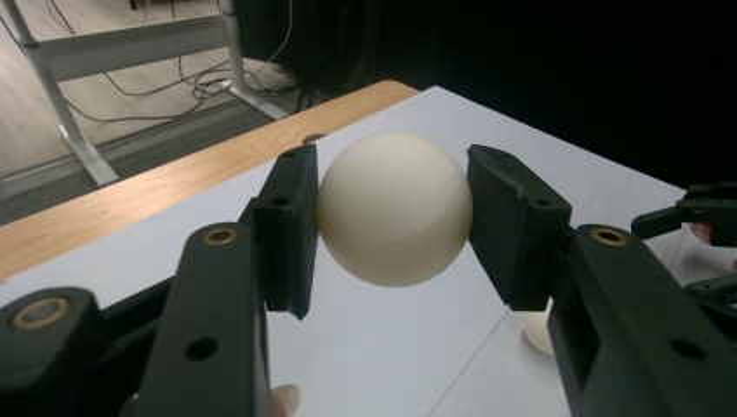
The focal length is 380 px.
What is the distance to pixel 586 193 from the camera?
45.2cm

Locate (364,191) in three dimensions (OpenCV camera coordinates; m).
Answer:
(-0.001, -0.004, 0.099)

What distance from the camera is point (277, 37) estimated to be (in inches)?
76.94

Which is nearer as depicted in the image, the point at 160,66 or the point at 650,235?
the point at 650,235

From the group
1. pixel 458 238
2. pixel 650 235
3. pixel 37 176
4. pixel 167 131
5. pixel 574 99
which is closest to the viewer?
pixel 458 238

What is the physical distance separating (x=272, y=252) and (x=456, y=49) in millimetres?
1508

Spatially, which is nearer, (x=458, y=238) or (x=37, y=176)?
(x=458, y=238)

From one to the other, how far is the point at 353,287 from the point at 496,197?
0.782 feet

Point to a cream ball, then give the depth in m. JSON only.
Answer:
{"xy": [395, 209], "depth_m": 0.097}

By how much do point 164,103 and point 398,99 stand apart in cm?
177.5

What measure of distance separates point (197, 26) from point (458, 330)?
1940 mm

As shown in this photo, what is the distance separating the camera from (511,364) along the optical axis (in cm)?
27.8

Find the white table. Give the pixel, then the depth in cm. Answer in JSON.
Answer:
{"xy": [487, 131], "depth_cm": 54.9}

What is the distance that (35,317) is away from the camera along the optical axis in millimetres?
58

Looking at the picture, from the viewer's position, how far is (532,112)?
1.239 m

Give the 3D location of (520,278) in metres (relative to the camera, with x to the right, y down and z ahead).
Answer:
(0.034, 0.016, 0.085)

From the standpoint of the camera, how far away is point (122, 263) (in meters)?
0.317

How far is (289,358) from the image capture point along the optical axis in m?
0.266

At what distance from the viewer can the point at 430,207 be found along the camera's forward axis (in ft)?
0.321
